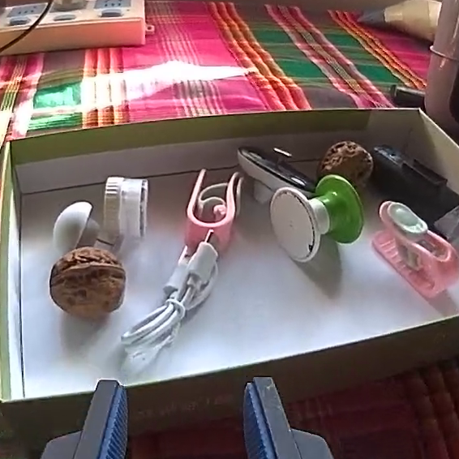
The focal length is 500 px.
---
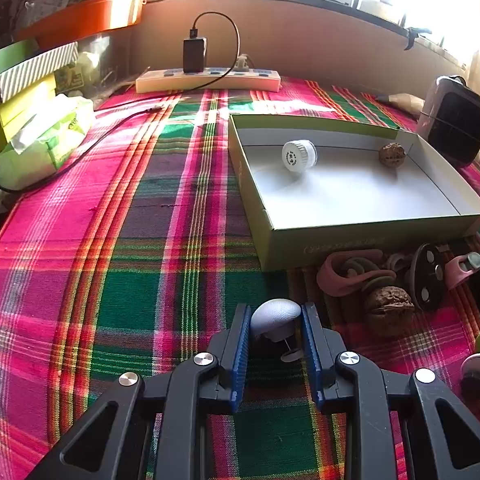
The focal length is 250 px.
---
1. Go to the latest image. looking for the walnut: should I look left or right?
right
